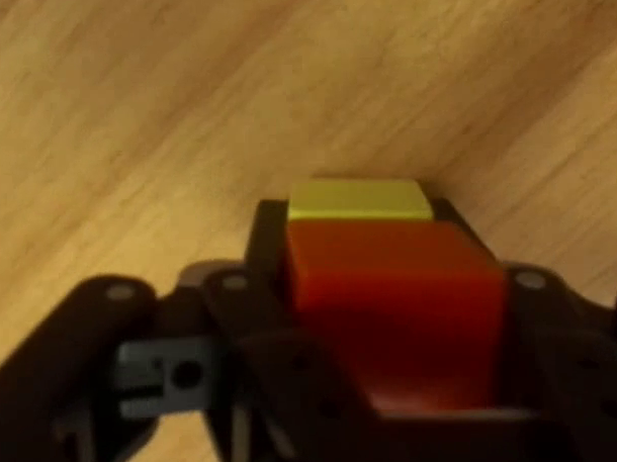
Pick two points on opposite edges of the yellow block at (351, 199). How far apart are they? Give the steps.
Actual size: about 2.9 cm
Endpoints: (288, 200), (428, 199)
Size in pixels = sqrt((428 - 288)^2 + (200 - 199)^2) = 140 px
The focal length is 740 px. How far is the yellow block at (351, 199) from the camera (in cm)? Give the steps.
Depth = focal length * actual size / size in pixels = 740 * 2.9 / 140 = 15.3 cm
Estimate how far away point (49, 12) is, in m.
0.173
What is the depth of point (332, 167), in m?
0.172
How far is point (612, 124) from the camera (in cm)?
16.2
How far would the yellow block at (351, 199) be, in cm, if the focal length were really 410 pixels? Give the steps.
Depth = focal length * actual size / size in pixels = 410 * 2.9 / 140 = 8.5 cm
